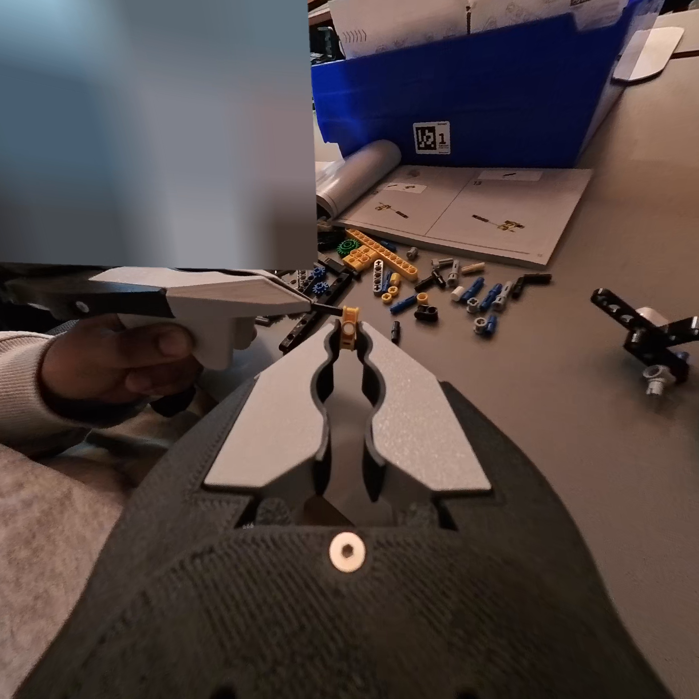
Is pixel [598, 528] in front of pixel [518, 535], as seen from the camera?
No.

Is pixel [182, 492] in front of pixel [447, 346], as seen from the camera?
Yes.

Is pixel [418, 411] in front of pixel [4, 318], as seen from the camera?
Yes.

